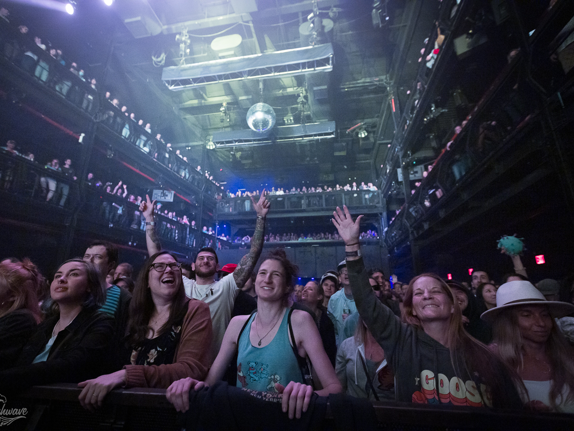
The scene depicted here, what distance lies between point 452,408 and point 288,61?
10414 millimetres

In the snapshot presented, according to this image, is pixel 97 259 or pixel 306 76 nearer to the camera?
pixel 97 259

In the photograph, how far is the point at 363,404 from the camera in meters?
1.03

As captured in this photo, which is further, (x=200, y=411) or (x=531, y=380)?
(x=531, y=380)

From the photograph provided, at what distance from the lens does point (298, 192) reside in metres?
17.9

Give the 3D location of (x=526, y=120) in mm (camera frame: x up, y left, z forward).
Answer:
(1373, -3456, 4038)

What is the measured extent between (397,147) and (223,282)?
10.9 metres

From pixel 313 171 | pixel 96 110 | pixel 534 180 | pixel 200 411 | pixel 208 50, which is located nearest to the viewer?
pixel 200 411

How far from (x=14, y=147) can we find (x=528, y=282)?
12006 mm

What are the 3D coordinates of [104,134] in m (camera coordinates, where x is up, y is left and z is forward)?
(3.21, 7.23, 10.52)

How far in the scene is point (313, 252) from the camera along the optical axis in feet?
53.0

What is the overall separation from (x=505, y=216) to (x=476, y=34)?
12.5 ft

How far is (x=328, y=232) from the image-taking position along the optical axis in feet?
64.7

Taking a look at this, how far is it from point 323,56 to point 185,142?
12433 millimetres

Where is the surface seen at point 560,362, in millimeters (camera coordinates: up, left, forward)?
(-855, -1594, 1635)

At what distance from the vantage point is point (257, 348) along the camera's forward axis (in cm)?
159

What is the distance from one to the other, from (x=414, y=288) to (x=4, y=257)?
1124 cm

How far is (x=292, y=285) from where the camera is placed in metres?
2.04

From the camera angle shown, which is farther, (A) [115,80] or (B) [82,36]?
(A) [115,80]

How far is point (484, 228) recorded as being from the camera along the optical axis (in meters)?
7.13

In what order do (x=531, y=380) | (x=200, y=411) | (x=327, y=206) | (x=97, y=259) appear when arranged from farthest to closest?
(x=327, y=206) > (x=97, y=259) > (x=531, y=380) > (x=200, y=411)

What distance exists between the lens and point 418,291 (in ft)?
5.85

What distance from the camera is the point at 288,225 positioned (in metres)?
19.8
